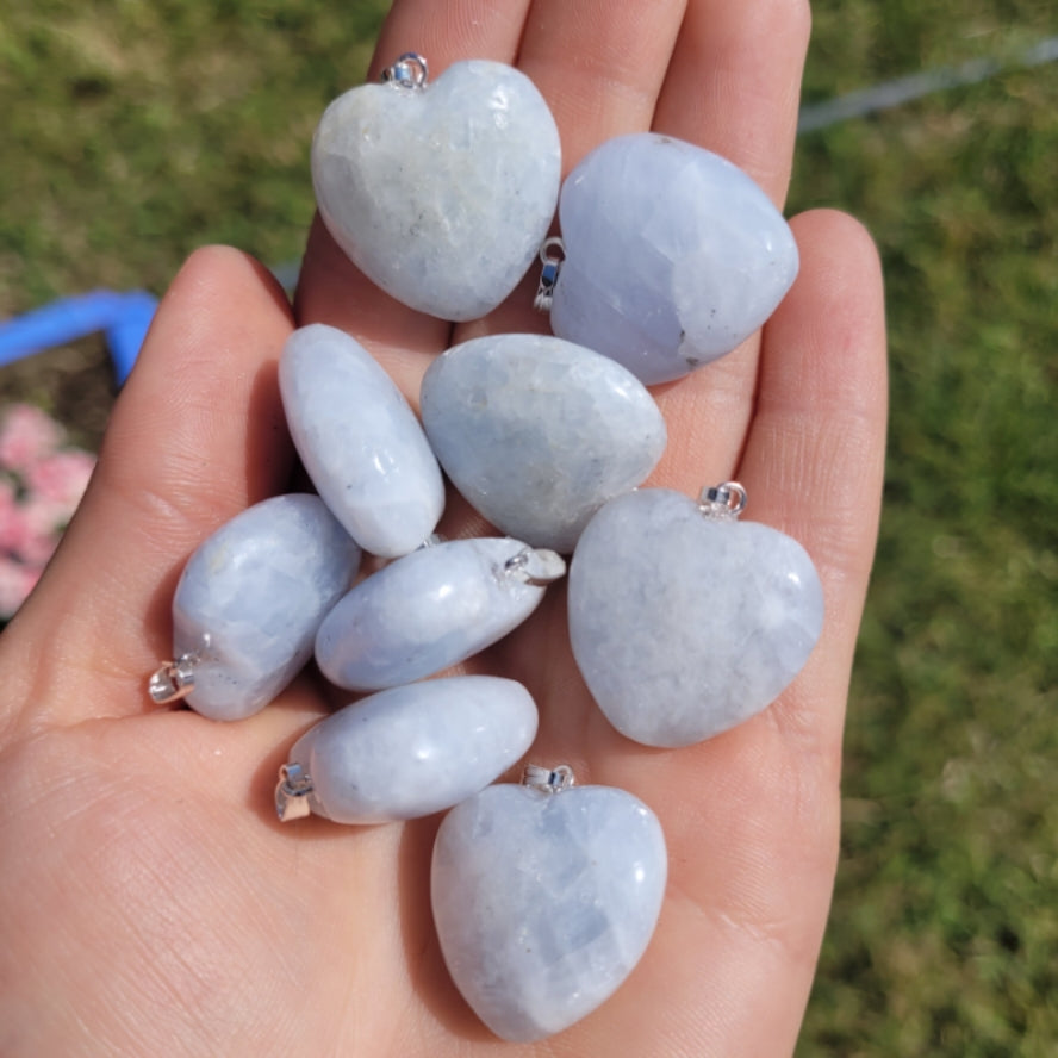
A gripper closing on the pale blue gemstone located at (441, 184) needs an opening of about 23 mm.
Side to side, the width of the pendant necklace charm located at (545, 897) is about 22 mm.
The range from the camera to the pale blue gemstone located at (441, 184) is 165 mm.
